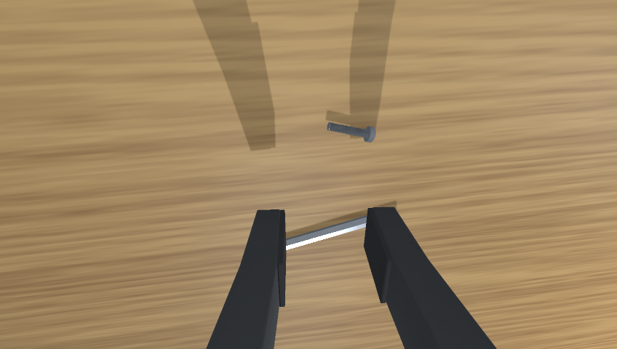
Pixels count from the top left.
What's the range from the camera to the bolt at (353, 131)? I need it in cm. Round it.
11 centimeters
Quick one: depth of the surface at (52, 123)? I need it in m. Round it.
0.10 meters
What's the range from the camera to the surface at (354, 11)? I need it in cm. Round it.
9 centimeters
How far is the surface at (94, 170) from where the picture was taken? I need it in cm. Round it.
11 centimeters
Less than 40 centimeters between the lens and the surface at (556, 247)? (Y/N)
Y
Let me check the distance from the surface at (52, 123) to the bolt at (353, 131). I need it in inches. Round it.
4 inches
